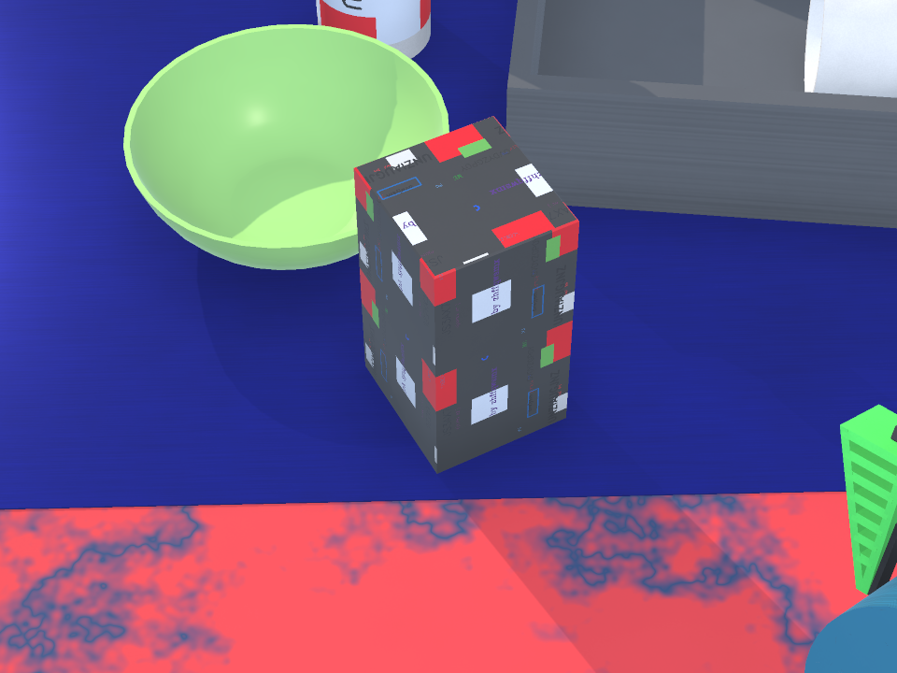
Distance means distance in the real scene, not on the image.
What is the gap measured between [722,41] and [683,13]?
0.030 meters

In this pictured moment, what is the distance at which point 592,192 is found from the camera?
3.039 feet

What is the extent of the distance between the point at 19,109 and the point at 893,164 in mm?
443

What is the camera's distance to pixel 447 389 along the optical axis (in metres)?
0.787

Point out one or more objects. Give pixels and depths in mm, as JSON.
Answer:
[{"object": "box", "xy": [466, 291], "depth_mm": 747}]

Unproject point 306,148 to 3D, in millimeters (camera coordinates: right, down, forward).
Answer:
(-71, -95, 955)

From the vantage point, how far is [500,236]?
74.6cm

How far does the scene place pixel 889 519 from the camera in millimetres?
667

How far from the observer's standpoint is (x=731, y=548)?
803mm

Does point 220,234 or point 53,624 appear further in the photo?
point 220,234

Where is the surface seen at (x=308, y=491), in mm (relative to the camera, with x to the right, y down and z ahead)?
(-61, 67, 823)

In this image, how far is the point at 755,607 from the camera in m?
0.784

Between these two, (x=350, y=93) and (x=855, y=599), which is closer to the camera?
(x=855, y=599)

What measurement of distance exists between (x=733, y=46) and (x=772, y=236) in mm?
137

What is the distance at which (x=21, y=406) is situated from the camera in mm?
854

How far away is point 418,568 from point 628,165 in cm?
23.5

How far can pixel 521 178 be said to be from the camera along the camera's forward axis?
0.767m
